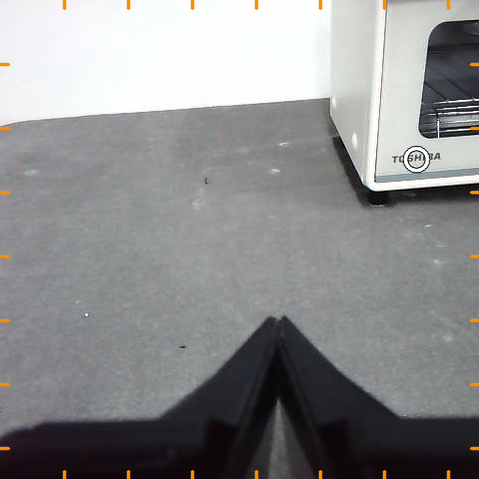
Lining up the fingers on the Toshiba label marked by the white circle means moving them 116 mm right and 1 mm up.
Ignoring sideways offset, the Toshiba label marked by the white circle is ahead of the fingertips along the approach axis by 277 mm.
